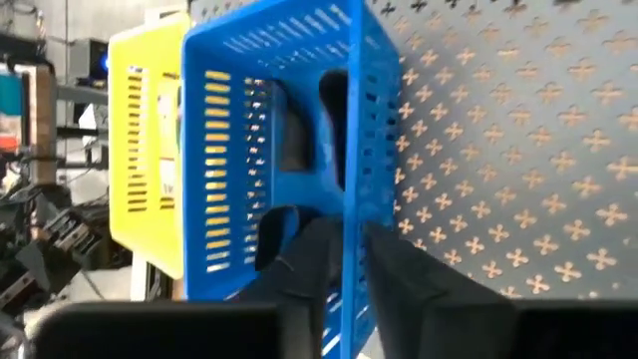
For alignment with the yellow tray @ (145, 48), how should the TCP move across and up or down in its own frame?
left by 0.138 m, then up by 0.062 m

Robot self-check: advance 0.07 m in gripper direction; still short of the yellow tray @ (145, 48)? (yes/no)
yes

